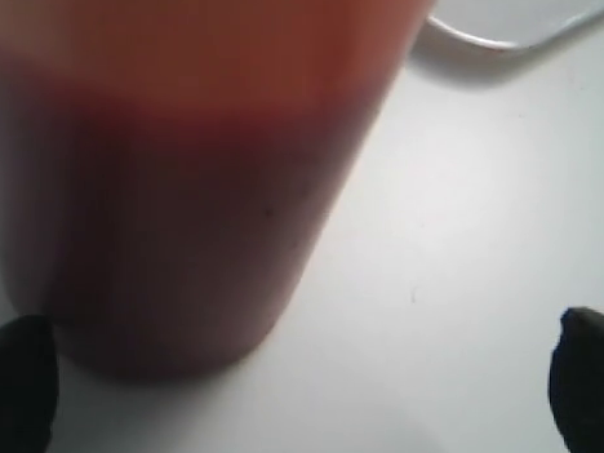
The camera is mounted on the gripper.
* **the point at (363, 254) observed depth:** 17.2 cm.
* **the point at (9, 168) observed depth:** 8.9 cm.
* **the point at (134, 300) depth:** 10.8 cm.
